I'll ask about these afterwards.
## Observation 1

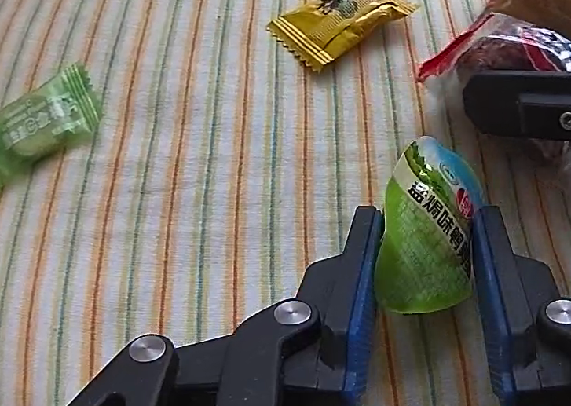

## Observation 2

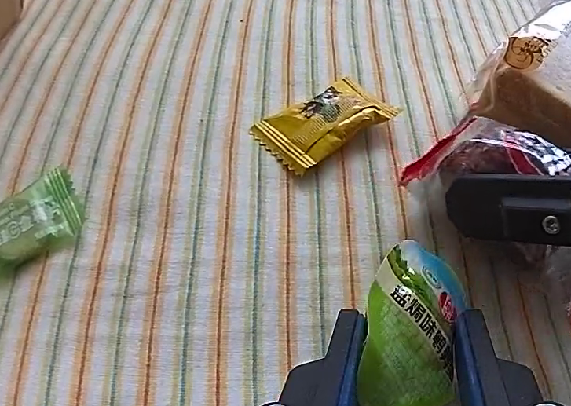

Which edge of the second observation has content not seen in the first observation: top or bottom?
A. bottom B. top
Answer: B.
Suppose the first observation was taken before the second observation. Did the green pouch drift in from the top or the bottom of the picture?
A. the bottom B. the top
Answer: B.
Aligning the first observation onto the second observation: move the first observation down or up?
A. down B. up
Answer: A.
